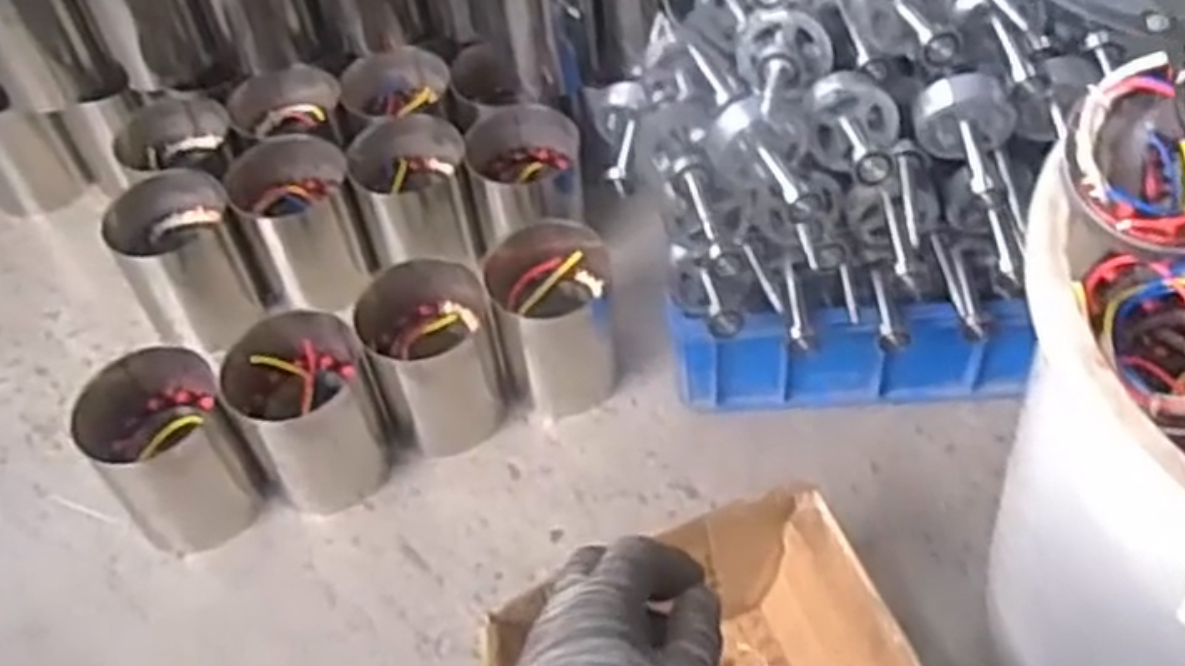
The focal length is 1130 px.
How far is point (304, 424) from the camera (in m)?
1.003
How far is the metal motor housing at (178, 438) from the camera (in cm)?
104.4
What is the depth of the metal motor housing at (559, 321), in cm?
111.5
